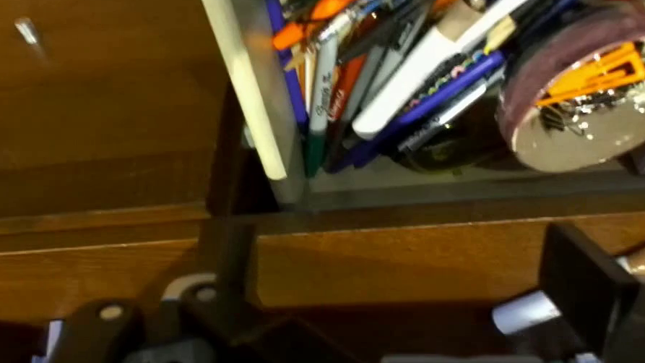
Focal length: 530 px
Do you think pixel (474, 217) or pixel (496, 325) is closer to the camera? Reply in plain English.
Pixel (474, 217).
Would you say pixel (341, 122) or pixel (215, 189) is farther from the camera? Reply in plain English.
It would be pixel (341, 122).
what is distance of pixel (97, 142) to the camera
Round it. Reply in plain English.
It's 32 centimeters away.
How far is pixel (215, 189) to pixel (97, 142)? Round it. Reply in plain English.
I get 9 centimeters.
